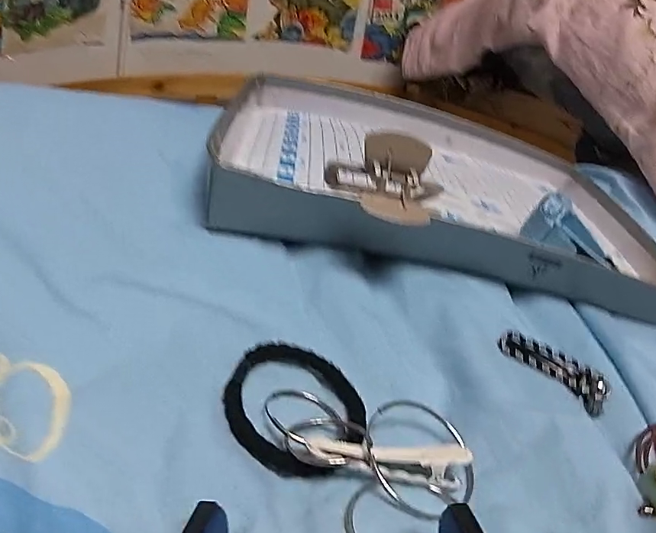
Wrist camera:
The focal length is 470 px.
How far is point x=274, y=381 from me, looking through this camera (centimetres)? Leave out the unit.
16.8

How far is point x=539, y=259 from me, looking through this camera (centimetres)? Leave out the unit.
24.8

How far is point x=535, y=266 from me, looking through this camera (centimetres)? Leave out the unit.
25.1

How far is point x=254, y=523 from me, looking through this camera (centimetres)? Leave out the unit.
11.4

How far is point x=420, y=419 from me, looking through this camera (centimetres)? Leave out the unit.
16.8

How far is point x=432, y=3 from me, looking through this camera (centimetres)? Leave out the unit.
107.5

